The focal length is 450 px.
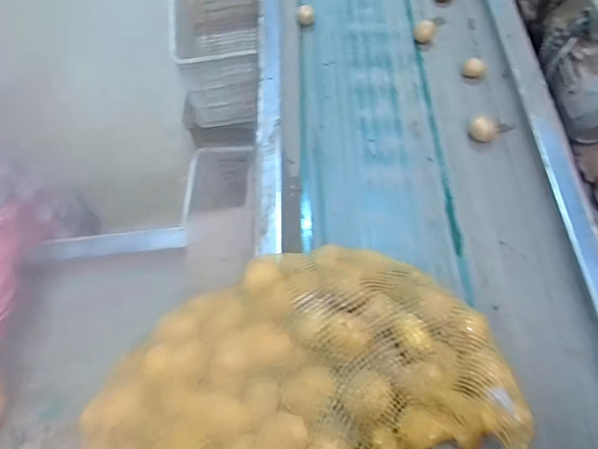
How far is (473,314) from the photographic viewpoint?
1.717 ft

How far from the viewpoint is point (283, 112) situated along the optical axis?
825 millimetres

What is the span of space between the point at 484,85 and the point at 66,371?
0.919 m

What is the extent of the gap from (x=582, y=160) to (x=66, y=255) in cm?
94.4

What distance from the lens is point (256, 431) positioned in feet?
1.615

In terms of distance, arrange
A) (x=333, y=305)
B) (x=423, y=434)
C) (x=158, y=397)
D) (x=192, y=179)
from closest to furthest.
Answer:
1. (x=423, y=434)
2. (x=333, y=305)
3. (x=158, y=397)
4. (x=192, y=179)

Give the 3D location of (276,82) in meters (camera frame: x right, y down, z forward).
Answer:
(-0.040, -0.252, 0.796)

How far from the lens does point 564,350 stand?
60.3cm

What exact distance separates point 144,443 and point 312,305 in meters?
0.270

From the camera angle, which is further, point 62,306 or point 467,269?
point 62,306

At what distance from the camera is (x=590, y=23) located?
2.235 ft

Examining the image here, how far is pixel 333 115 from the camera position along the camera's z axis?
2.686ft

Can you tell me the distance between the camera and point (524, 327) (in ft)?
2.078

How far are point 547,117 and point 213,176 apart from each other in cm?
98.6

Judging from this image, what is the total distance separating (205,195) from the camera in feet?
4.706

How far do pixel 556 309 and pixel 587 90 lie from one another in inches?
13.44

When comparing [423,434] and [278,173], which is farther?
[278,173]

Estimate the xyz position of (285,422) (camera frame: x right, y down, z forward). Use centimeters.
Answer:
(-1.5, 20.9, 47.3)

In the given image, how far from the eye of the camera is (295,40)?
0.898m

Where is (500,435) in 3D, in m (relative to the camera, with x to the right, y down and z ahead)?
(0.204, 0.214, 0.453)

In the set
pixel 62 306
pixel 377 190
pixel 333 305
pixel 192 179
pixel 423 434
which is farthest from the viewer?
pixel 192 179

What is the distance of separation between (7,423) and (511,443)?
2.559ft

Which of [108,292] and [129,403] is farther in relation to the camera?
[108,292]
